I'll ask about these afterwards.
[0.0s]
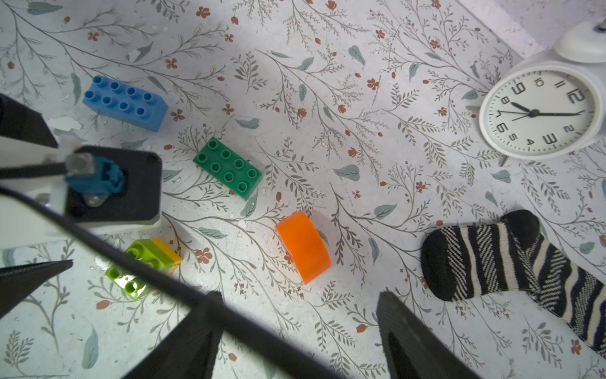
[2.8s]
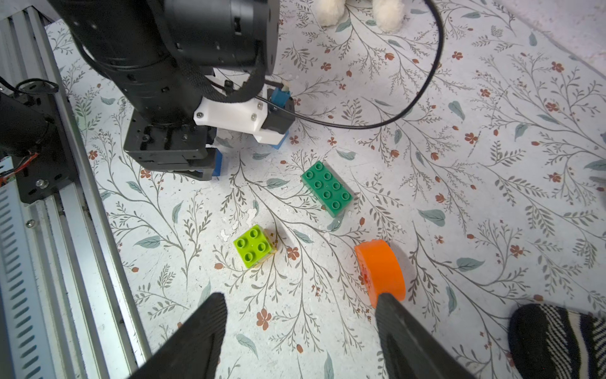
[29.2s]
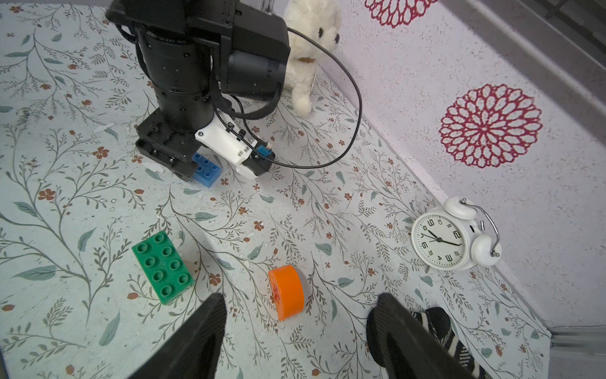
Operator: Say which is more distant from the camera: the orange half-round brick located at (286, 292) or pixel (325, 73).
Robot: pixel (325, 73)
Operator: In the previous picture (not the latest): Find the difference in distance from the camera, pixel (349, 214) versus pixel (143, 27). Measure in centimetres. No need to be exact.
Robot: 15 cm
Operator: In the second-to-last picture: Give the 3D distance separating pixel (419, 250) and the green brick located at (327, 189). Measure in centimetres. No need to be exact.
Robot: 13 cm
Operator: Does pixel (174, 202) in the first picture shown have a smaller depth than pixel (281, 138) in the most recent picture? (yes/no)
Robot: yes
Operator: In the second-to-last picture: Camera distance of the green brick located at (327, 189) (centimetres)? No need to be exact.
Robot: 26 cm
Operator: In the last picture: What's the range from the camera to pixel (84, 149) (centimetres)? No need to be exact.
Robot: 31 cm
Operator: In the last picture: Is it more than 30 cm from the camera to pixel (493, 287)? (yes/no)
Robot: yes
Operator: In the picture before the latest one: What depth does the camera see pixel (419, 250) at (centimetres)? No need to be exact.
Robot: 26 cm
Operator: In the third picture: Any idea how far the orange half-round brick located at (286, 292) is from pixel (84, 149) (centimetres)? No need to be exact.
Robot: 35 cm
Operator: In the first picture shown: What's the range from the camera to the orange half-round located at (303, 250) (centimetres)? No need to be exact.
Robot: 20 cm
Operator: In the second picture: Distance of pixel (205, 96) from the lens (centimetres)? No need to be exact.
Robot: 17 cm
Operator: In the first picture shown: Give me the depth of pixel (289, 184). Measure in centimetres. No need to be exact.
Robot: 24 cm
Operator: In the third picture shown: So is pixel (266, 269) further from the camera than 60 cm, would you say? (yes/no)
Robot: no
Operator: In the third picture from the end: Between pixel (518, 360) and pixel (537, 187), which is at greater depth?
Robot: pixel (537, 187)
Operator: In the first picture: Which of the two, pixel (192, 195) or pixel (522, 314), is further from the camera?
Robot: pixel (522, 314)
